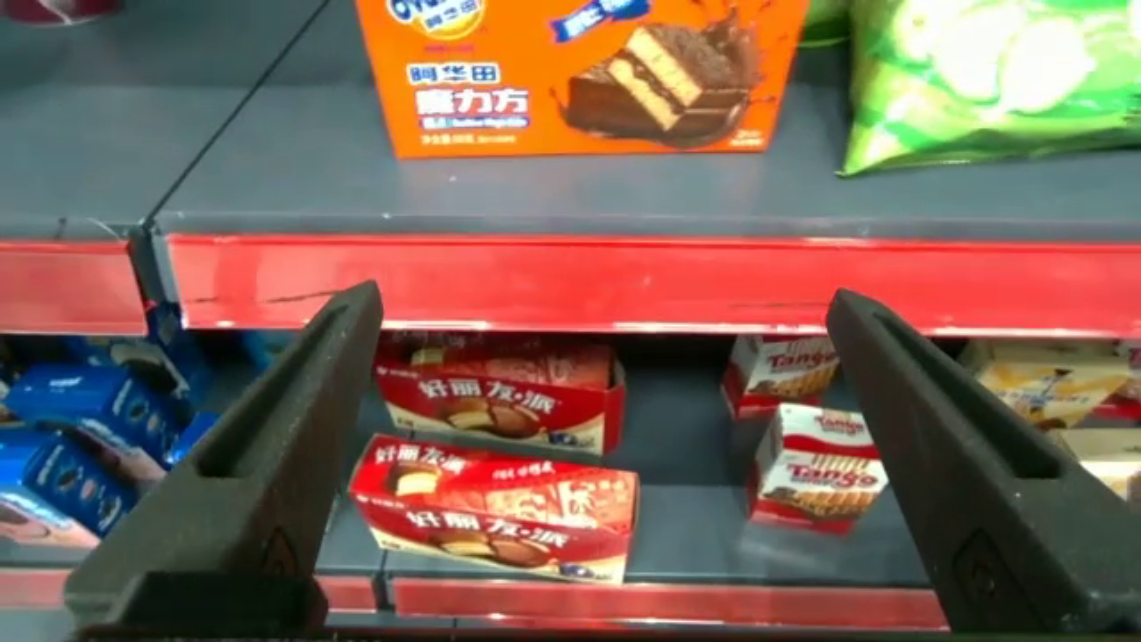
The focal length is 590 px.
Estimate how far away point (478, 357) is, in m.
0.591
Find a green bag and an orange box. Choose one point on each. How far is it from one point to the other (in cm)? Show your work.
Green bag: at (990, 72), depth ≈ 24.6 cm
Orange box: at (571, 72), depth ≈ 25.1 cm
Gap in the image plane ≈ 17.7 cm
Depth gap = 25.1 - 24.6 = 0.5 cm
Straight-line distance = √(gap in the image plane² + depth gap²) = √(17.7² + 0.5²) = 17.7 cm
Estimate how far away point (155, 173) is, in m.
0.273
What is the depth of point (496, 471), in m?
0.506
